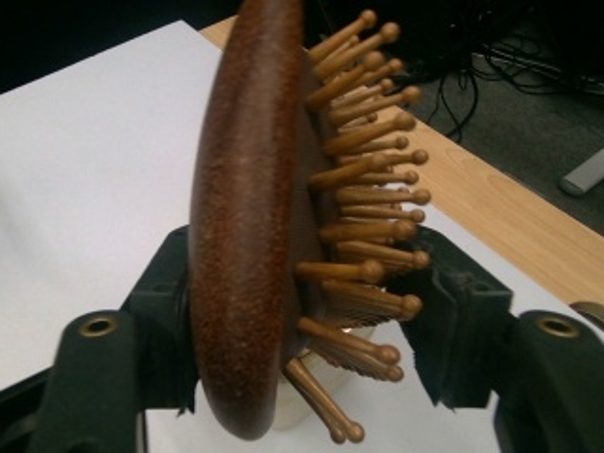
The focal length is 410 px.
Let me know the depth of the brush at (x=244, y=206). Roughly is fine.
Roughly 6cm from the viewpoint.
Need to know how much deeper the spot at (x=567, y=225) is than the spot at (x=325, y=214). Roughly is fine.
29cm more distance.
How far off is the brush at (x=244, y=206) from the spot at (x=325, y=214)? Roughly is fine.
Roughly 3cm.
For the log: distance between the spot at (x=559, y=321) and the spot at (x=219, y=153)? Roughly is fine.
Close to 6cm.
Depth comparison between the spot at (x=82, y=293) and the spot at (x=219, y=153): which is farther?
The spot at (x=82, y=293) is further.
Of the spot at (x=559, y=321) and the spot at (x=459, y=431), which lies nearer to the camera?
The spot at (x=559, y=321) is in front.
